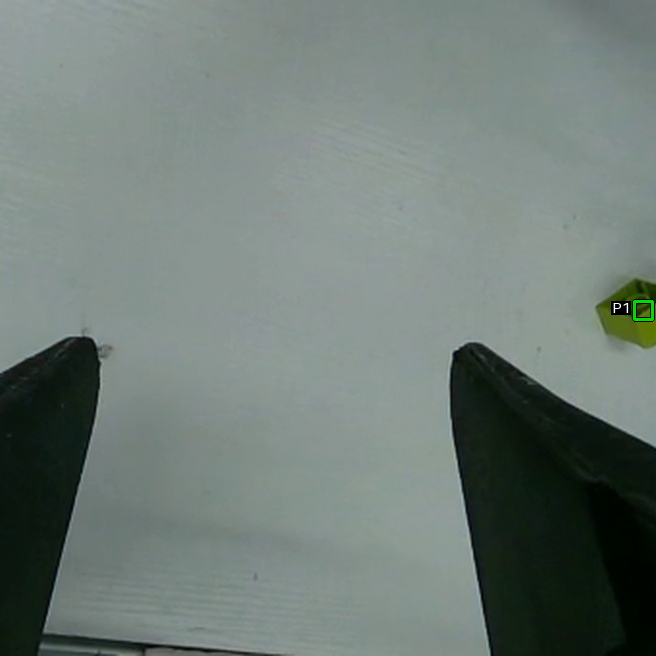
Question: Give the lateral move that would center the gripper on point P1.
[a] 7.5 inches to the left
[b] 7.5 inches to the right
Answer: [b] 7.5 inches to the right

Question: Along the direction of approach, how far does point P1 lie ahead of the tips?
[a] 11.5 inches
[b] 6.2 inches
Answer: [b] 6.2 inches

